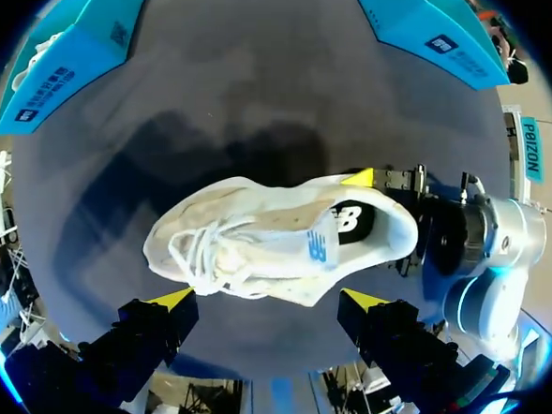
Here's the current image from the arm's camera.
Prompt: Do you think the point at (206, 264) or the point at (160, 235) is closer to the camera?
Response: The point at (206, 264)

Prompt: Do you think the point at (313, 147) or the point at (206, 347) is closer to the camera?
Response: The point at (313, 147)

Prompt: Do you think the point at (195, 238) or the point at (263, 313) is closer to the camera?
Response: The point at (195, 238)

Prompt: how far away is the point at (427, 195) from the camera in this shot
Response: 17.4 cm

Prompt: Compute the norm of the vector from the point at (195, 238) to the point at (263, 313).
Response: 18.4 cm

